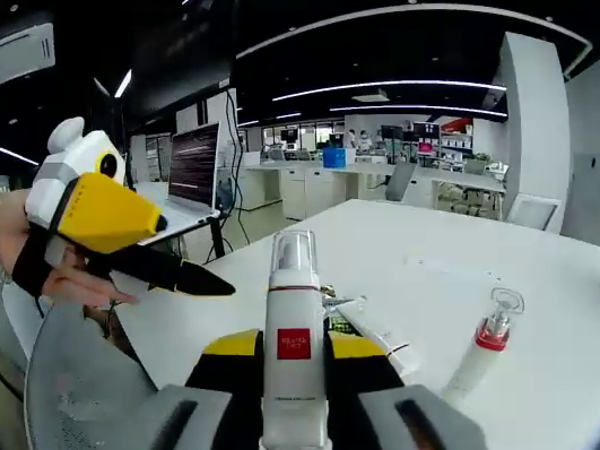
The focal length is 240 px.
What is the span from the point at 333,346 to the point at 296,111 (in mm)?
5824

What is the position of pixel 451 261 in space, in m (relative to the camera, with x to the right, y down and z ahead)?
(0.408, 0.097, 0.542)

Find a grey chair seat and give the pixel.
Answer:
(75, 410)

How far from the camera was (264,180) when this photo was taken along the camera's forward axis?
3.942 meters

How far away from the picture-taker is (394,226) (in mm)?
827

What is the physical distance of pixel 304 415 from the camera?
7.8 centimetres

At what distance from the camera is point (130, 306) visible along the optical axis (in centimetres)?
41.3

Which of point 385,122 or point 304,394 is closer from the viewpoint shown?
point 304,394

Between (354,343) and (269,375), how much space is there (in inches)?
1.59

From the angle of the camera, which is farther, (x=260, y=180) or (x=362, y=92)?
(x=362, y=92)

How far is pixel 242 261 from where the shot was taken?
0.633m

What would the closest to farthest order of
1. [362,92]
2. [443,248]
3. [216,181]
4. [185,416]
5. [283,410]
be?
[185,416] → [283,410] → [216,181] → [443,248] → [362,92]

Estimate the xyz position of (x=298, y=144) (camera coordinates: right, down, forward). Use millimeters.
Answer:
(-22, -1808, 5111)

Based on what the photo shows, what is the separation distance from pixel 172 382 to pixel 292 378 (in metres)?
0.291

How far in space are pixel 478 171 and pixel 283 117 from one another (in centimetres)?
438.8

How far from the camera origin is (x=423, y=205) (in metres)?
2.165

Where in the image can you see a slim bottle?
(486, 347)

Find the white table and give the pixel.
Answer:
(571,295)

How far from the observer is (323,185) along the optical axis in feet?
9.392

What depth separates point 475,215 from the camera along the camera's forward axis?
312.5 centimetres

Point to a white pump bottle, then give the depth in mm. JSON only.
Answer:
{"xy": [295, 295], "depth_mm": 114}
